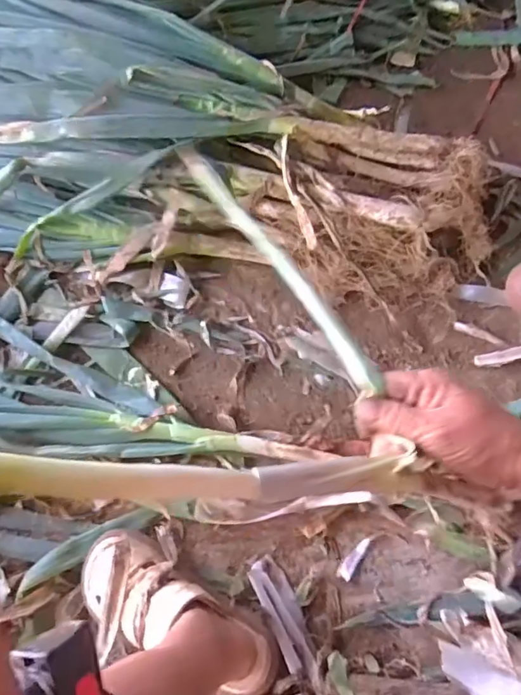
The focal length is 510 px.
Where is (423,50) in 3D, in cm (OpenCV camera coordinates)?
(35.3, -64.5, 110.0)

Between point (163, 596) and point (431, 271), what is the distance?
2.045ft

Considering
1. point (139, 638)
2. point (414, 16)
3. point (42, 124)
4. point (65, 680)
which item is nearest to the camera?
point (65, 680)

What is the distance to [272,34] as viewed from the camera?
3.510 feet

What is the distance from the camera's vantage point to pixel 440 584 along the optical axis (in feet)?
2.115

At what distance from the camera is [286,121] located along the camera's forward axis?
0.808 m

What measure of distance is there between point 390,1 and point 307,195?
23.44 inches

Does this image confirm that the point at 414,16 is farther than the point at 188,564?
Yes

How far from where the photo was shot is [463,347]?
2.587ft

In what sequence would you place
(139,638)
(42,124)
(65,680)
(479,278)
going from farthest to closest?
(479,278), (42,124), (139,638), (65,680)

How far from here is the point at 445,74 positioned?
1.063m

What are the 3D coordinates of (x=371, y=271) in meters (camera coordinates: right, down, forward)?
(0.181, -0.124, 0.824)

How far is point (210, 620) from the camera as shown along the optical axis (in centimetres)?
53.3

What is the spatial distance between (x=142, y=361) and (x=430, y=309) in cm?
46.4

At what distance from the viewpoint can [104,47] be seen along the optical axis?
792 millimetres

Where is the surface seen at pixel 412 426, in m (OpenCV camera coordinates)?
(0.101, 0.053, 0.337)

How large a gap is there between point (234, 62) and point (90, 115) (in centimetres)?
27.5

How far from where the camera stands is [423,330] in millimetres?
806

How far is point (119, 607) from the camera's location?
577 millimetres

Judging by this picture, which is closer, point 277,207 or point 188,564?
point 188,564

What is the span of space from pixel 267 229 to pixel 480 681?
2.222 ft

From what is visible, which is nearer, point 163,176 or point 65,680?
point 65,680

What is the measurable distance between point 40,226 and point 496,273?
2.436ft
